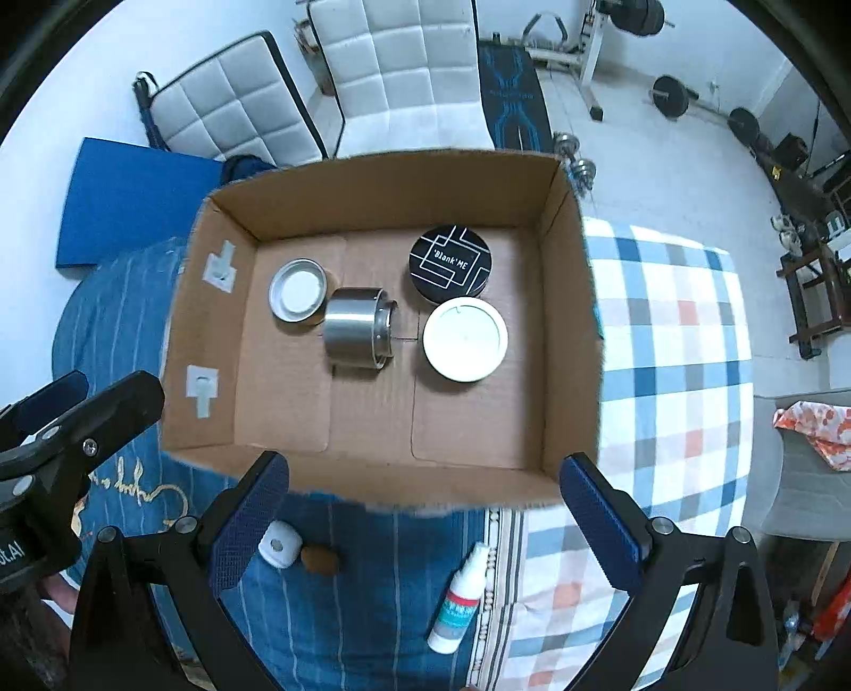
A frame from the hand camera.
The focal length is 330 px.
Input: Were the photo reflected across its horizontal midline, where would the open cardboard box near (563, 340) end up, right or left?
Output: right
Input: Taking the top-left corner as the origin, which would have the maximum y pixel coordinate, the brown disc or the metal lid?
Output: the brown disc
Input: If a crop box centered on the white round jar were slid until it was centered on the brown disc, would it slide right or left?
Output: left
